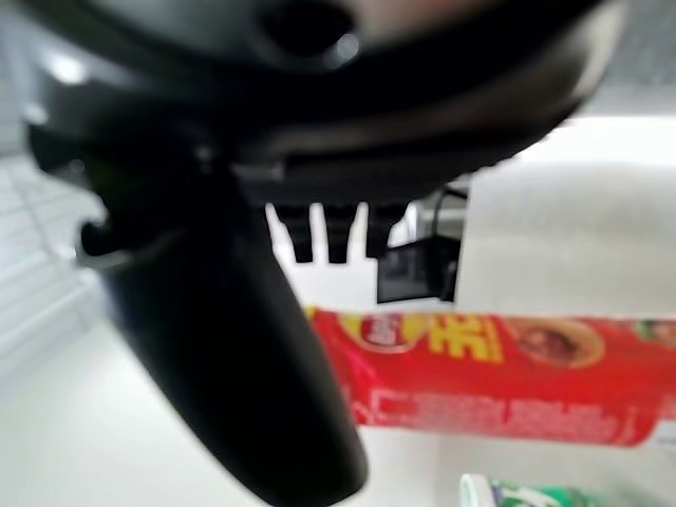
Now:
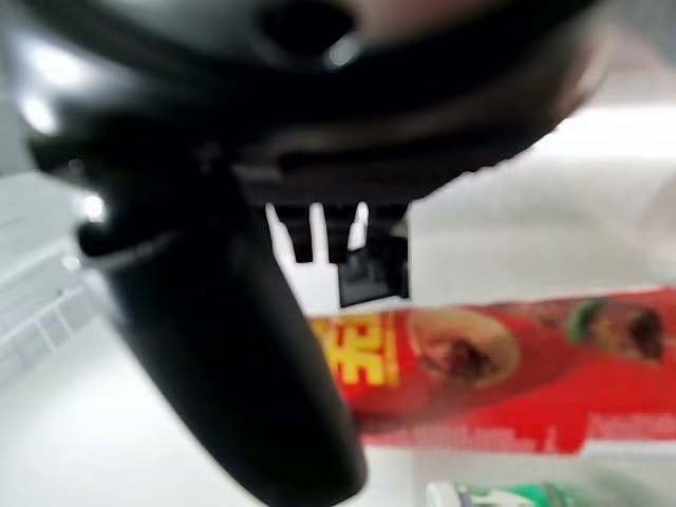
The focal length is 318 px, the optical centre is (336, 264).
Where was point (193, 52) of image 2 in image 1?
on the gripper
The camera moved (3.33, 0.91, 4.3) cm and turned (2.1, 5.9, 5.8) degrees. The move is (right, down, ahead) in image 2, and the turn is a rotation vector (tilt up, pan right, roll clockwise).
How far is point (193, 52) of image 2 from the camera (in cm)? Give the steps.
Same point in image 1: it moves with the camera, so can't triangulate
Depth ≈ 4.3 cm
